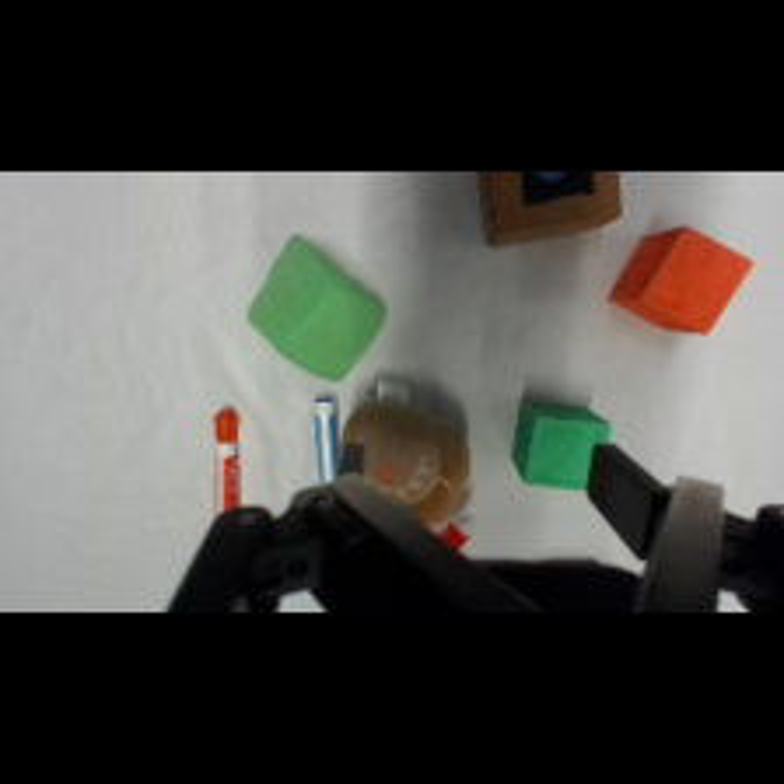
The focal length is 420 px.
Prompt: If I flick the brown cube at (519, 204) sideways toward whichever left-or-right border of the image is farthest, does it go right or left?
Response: left

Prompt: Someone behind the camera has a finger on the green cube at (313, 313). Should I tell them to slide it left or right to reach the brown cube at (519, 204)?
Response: right

